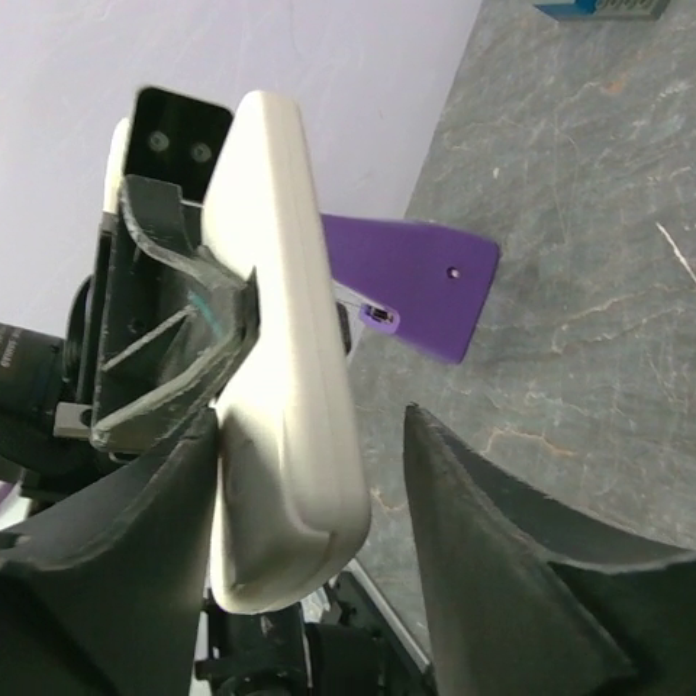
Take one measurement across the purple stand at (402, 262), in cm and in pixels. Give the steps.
Physical size ≈ 9.5 cm
Edges: (377, 329), (417, 222)
Size in the image = √((417 - 377)² + (329 - 222)²) = 114 px
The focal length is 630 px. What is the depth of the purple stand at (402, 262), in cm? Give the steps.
Distance = focal length · physical size / size in the image = 630 · 9.5 / 114 = 52.5 cm
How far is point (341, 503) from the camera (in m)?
0.109
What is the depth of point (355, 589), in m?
0.556
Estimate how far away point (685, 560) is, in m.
0.041
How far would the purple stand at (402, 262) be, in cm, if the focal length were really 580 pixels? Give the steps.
Distance = focal length · physical size / size in the image = 580 · 9.5 / 114 = 48.3 cm
